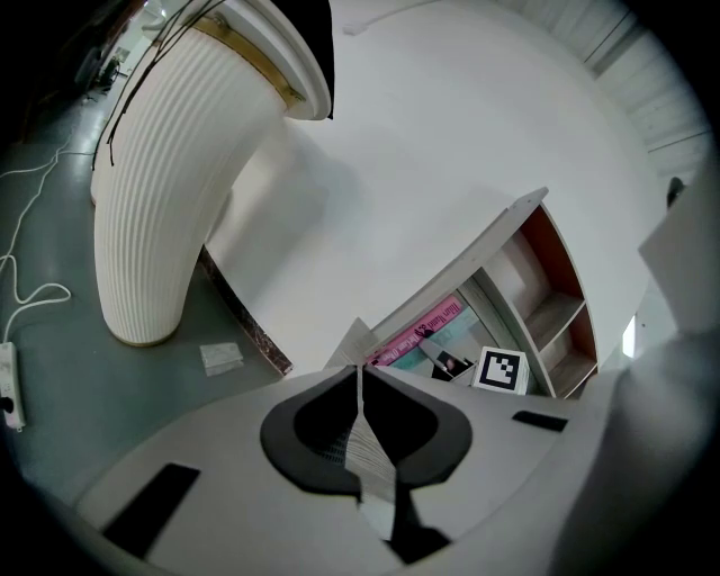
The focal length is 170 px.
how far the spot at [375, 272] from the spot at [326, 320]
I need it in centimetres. 22.3 centimetres or so.
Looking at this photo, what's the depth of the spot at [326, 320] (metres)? Approximately 0.548 metres.
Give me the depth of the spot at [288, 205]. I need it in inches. 20.5 inches.
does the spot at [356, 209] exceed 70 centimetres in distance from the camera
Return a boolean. False
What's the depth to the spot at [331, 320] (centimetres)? 54.5 centimetres, roughly.
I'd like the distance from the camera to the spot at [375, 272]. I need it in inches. 19.4 inches, roughly.
